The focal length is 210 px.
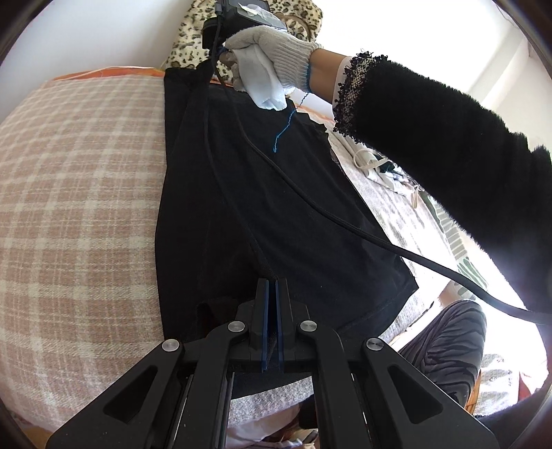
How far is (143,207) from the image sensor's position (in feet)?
0.483

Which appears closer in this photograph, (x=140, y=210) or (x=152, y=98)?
(x=140, y=210)

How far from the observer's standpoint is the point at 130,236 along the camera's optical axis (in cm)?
13.0

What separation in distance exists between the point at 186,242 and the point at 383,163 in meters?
0.410

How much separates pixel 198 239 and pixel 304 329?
0.340 feet

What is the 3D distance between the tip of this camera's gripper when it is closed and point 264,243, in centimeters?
5.3

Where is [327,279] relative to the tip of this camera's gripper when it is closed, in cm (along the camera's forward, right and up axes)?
(5.6, 5.1, -1.1)

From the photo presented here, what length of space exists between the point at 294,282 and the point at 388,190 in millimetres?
394

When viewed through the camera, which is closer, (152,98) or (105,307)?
(105,307)

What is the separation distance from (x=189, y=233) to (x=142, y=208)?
0.047 metres

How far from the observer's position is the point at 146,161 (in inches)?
6.83

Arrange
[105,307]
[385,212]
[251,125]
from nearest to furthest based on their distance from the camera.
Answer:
[105,307], [251,125], [385,212]

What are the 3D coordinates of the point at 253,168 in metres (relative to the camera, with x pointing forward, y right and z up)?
(0.226, -0.021, 0.066)

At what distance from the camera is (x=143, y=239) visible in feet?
0.438

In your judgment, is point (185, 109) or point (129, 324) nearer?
point (129, 324)

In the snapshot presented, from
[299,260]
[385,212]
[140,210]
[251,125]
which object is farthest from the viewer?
[385,212]

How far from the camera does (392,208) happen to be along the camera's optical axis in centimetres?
38.3

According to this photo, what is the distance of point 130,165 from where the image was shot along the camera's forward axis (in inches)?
6.40

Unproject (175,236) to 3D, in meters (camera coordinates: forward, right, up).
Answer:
(0.143, -0.070, -0.005)

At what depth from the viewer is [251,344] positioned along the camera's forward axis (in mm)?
69

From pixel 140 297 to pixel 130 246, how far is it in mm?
38

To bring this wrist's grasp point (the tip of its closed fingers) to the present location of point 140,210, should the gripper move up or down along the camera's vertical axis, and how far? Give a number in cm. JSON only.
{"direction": "up", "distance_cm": 4.9}

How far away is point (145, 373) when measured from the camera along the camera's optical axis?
0.160ft

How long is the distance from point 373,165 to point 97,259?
459 mm

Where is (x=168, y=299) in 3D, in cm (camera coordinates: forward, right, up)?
(11.8, -6.6, -4.4)

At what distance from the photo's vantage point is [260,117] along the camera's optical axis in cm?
30.7

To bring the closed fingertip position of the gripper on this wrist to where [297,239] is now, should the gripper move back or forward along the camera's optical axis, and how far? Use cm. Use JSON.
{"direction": "forward", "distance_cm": 6.8}
